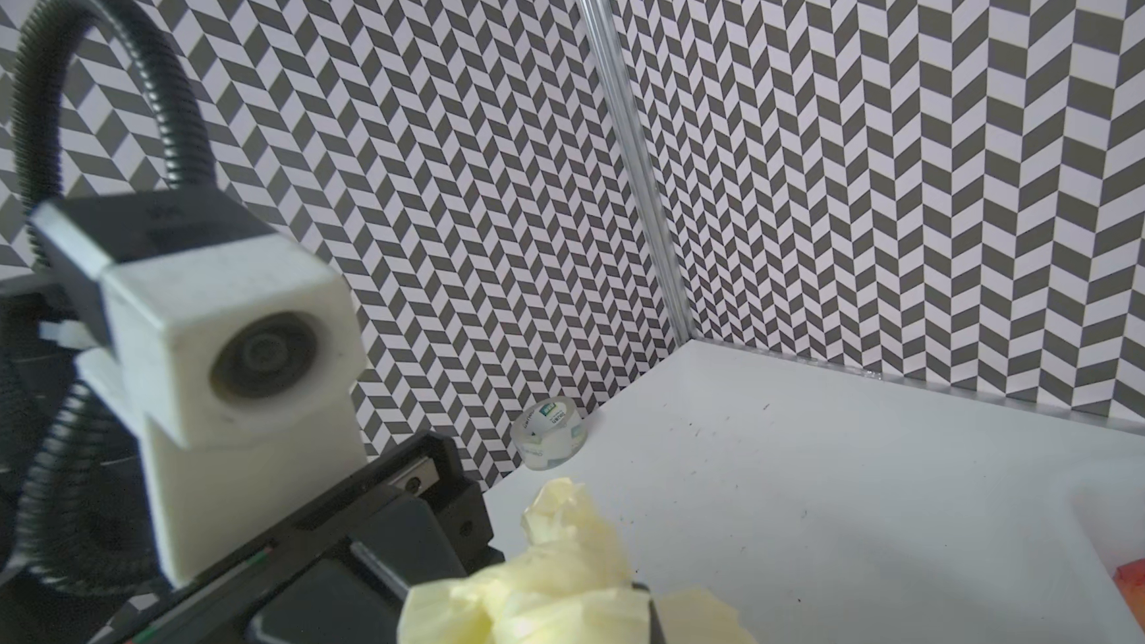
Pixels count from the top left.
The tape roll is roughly 9.8 centimeters across.
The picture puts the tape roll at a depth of 61.1 centimeters.
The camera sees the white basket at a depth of 23.8 centimeters.
